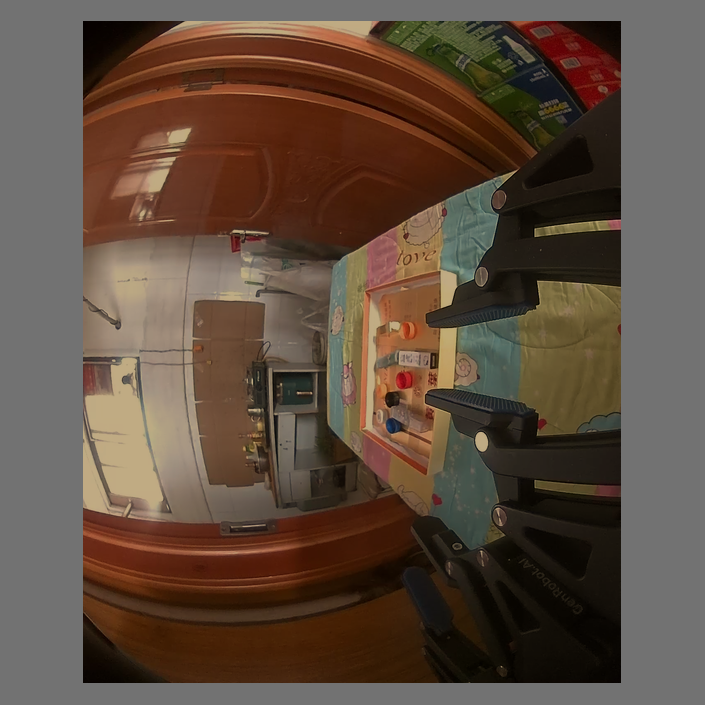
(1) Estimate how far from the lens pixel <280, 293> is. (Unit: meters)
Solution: 2.104 m from the camera.
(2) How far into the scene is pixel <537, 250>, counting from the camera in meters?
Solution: Around 0.052 m.
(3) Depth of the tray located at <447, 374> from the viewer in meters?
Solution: Around 0.337 m.
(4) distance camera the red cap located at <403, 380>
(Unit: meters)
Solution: The camera is 0.441 m from the red cap located at <403, 380>.
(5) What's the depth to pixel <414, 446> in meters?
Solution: Pixel <414, 446> sits about 0.413 m away.
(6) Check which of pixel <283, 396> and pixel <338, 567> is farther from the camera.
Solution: Pixel <283, 396> lies farther out.
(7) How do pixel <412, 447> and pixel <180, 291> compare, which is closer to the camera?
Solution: It's pixel <412, 447>.
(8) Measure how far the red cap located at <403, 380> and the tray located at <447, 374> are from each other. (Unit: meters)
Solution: 0.116 m
